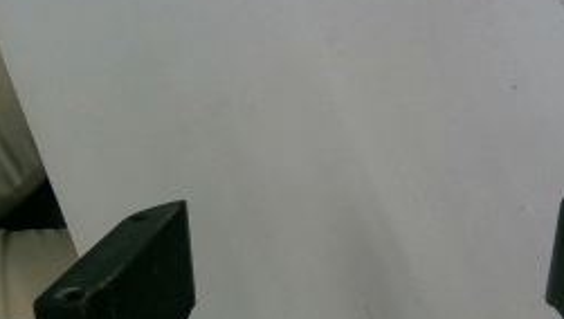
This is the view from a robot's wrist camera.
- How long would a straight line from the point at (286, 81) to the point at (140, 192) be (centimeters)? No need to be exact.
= 8
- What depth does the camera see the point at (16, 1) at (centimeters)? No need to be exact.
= 25
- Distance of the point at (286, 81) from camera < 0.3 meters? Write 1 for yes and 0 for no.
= 1
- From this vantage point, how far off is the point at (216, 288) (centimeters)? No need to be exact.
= 20
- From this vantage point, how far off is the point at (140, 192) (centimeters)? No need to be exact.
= 22
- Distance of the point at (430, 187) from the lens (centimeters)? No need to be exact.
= 20
